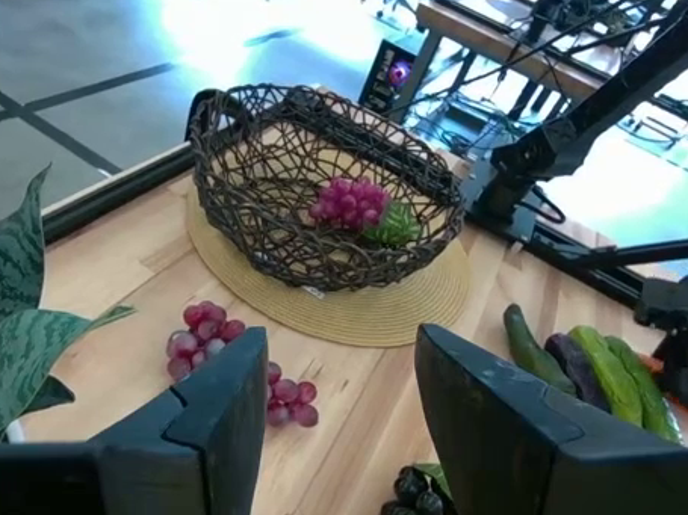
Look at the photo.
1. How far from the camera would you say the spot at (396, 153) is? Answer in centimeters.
81.7 cm
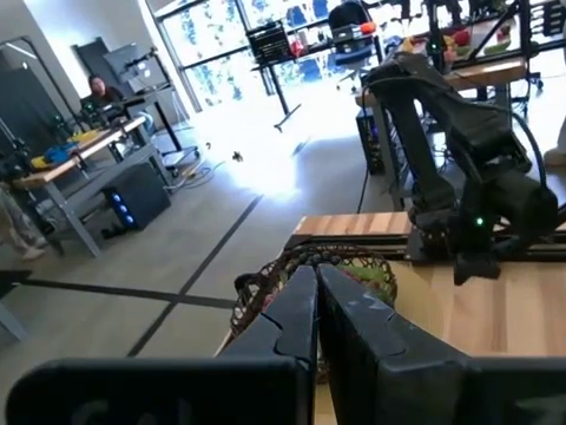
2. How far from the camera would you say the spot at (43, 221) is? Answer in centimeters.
366.6 cm
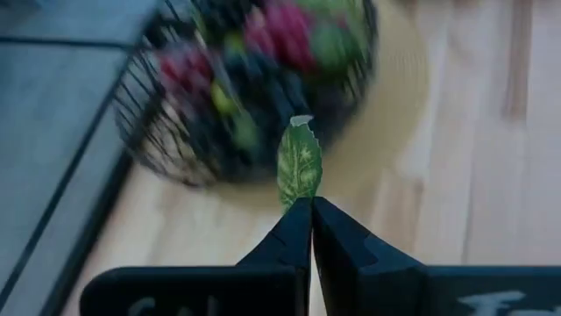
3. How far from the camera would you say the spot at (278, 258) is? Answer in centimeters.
6.2 cm
